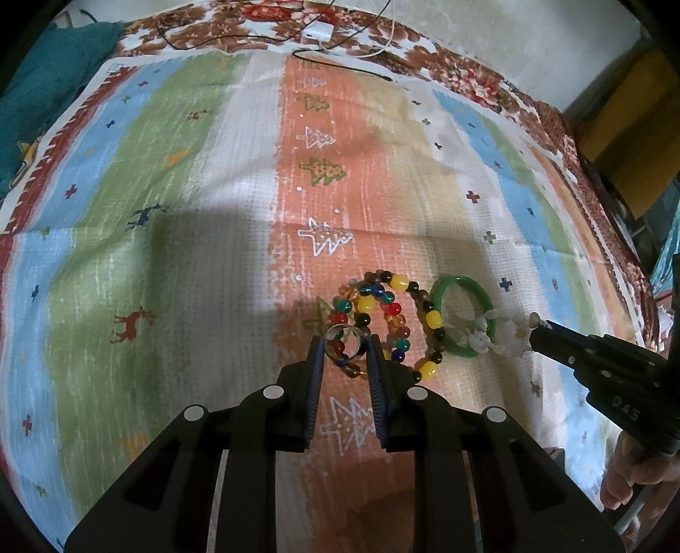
I want to know how far pixel column 544, row 321 is from the camera. (Unit: centimeters) Leave out the unit.

15.0

What is the distance between the camera and pixel column 497, row 272? (Unit: centimeters) Leave out the unit.

24.9

Measure how far pixel column 247, row 273 and pixel column 357, row 413 are from each other. (Unit: centimeters) Leave out the unit.

11.8

Need depth of pixel column 237, row 413 from the camera. (Unit: centimeters) Leave out the unit.

6.7

From this vantage point, how far off is pixel column 357, row 413? (Unit: centimeters) Leave out the unit.

15.3

